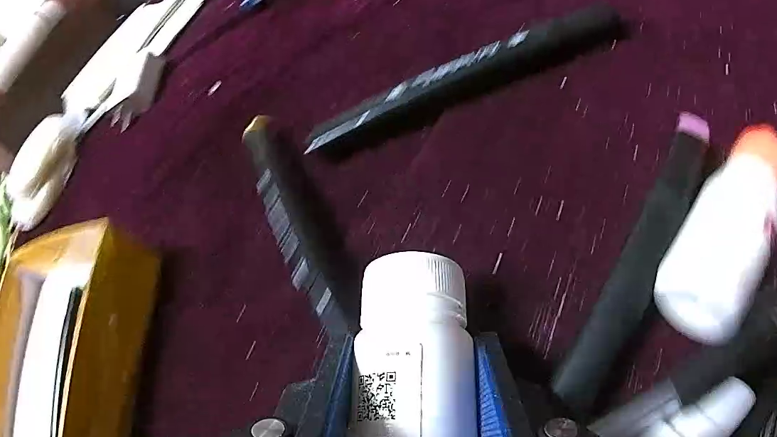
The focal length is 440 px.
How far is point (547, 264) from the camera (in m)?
0.130
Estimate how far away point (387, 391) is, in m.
0.102
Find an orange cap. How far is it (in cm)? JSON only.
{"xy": [760, 145], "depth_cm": 9.5}
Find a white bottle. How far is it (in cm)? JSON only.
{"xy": [416, 361], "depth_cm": 10.5}
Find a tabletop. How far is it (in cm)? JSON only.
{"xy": [547, 154], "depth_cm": 14.6}
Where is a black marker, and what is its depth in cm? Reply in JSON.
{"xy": [298, 225], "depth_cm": 16.2}
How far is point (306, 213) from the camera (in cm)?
17.0
